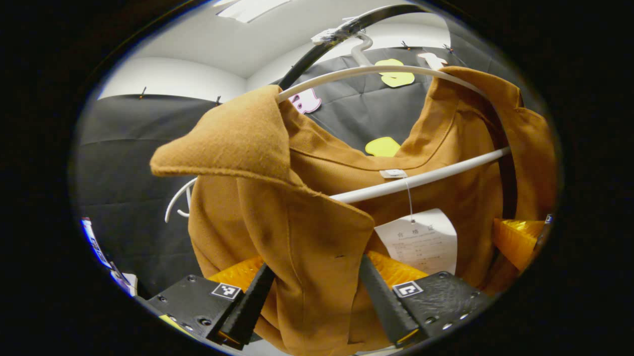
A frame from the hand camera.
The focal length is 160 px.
estimated depth of the brown jacket at (298,238) (centimetres):
10
foreground pick, the spot at pixel (300,210) vs the spot at pixel (325,120):
spot at pixel (300,210)
the spot at pixel (234,184) camera range (centimetres):
11
direct distance the spot at pixel (347,136)–the brown jacket at (298,238) (centimetres):
65
distance from the spot at pixel (291,94) to the spot at pixel (300,210) (centimetres):
9
nearest pick (the spot at pixel (295,283), the spot at pixel (347,136)):
spot at pixel (295,283)
depth to the spot at pixel (315,217) (centimetres):
10
